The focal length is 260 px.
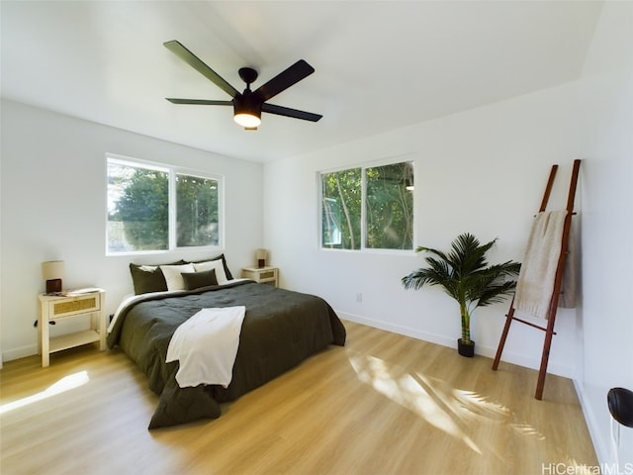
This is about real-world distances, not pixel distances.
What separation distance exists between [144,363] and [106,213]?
2.05m

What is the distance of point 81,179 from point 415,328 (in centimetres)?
421

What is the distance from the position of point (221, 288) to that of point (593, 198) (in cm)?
359

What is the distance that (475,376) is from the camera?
2.30 m

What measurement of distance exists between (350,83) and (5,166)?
3.35 metres

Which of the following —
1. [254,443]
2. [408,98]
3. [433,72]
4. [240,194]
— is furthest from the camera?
[240,194]

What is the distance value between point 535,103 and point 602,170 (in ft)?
4.08

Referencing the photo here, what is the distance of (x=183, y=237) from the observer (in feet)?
12.9

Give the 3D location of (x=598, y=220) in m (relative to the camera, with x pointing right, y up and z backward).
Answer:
(1.68, 0.10, -1.56)

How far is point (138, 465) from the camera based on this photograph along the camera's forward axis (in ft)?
4.61

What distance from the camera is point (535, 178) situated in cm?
239

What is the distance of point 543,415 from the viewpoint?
1.81 meters

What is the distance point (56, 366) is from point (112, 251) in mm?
1305

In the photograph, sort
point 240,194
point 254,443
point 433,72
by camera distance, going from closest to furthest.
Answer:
point 254,443
point 433,72
point 240,194

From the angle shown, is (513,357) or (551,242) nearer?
(551,242)

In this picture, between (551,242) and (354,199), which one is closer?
(551,242)

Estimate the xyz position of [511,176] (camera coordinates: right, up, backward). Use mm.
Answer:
(1865, 581, -2502)

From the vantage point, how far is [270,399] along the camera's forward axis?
1998 mm

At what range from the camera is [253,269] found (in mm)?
4477

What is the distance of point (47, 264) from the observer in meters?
2.59

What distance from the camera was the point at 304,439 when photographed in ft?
5.26

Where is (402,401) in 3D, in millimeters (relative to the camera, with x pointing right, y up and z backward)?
(645, -1234, -1976)
